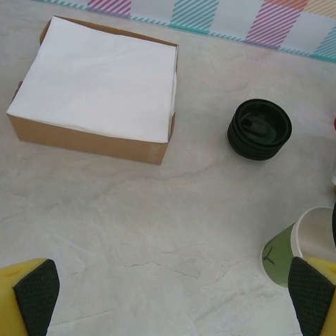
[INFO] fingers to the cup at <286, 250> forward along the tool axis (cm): 16.3
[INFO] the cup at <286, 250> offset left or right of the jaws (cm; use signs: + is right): +12.7
